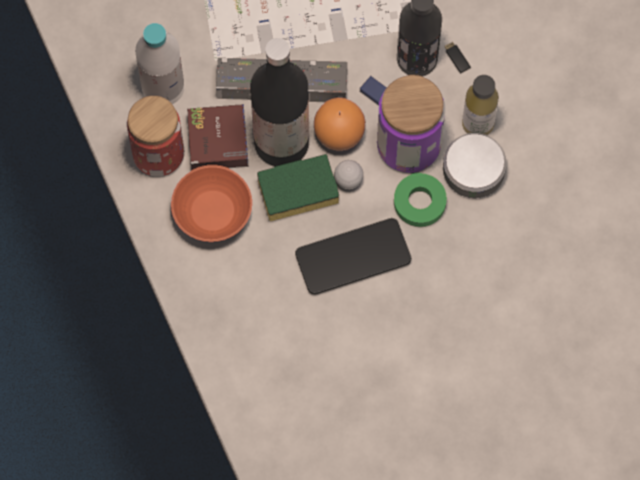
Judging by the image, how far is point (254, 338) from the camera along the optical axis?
3016mm

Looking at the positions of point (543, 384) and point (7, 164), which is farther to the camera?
point (7, 164)

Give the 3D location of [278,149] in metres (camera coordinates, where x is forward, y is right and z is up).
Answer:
(3.038, -0.055, 0.121)

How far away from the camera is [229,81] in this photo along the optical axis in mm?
3105

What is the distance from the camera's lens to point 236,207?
3.073 meters

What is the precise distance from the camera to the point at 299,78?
291.3 cm

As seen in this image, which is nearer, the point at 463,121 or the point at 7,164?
the point at 463,121

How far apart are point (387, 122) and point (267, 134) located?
6.28 inches

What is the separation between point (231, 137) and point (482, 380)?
47.3 cm

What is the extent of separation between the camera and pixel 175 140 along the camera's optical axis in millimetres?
3009

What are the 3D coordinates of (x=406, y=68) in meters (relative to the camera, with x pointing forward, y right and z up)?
(3.130, 0.119, 0.236)

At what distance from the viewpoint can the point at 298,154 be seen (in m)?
3.076

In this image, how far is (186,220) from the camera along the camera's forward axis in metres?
3.061

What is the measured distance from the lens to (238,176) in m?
3.061

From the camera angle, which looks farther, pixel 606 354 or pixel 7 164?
pixel 7 164

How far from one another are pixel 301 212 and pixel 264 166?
0.282 ft

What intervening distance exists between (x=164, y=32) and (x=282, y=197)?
0.273 meters
